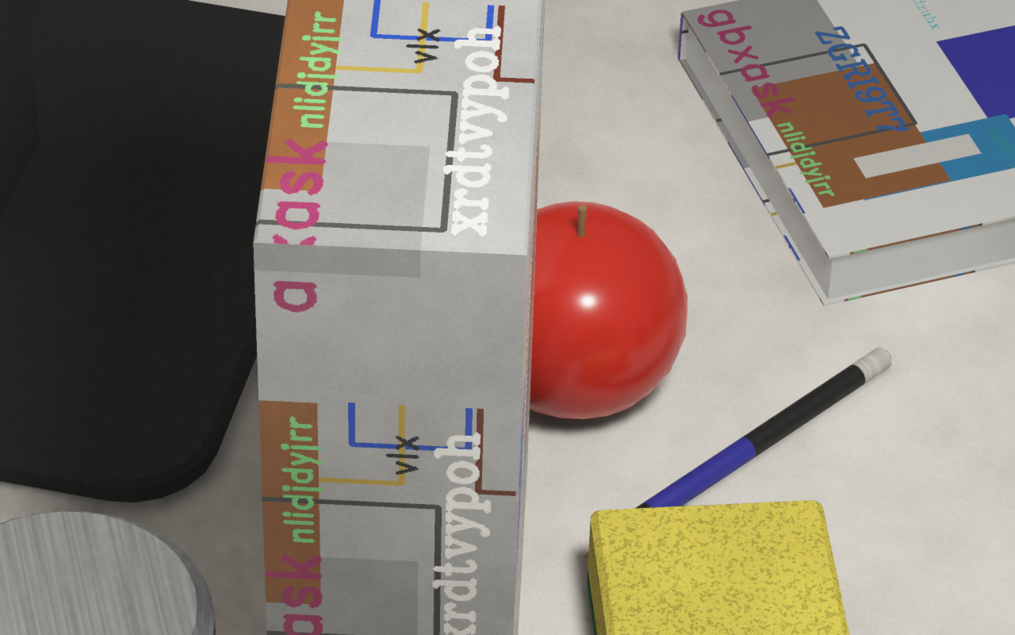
Could you estimate how far the point at (840, 482) is from the camera? Round it.

42 inches

The pen seen at (771, 431) — depth? Round it.

42 inches

I'd like to know the distance between the pen seen at (771, 431) and the point at (26, 309). Round it.

9 inches

Give me the range from the camera to the point at (58, 65). Round it.

46 inches

How far away does the point at (717, 221) sit from the point where this was shot? Round it.

45 inches

